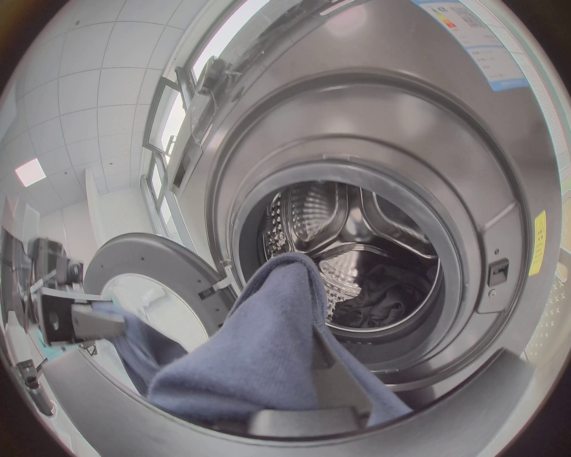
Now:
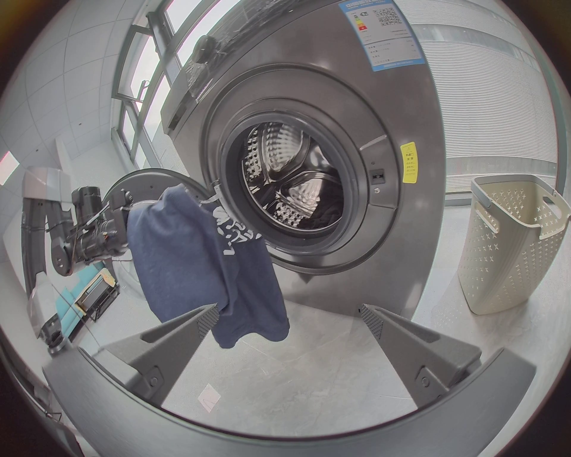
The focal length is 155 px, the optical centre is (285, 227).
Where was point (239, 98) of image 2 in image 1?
[261, 141]
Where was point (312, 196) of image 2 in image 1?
[350, 271]
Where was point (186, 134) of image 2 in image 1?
[191, 193]
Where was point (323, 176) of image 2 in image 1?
[365, 247]
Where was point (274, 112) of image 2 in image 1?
[323, 162]
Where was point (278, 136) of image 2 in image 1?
[306, 199]
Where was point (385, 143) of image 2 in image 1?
[514, 214]
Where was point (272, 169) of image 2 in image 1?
[299, 238]
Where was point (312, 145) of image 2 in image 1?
[349, 209]
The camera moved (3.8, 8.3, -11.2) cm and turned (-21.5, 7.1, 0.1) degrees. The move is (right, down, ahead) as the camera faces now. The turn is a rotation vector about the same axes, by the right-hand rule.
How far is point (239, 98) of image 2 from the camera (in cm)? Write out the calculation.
Match in image 1: (261, 141)
Lens distortion: too large to triangulate
Depth by eye: about 21.9 cm
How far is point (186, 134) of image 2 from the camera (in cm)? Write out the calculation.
Match in image 1: (191, 193)
Lens distortion: too large to triangulate
Depth by eye: about 32.6 cm
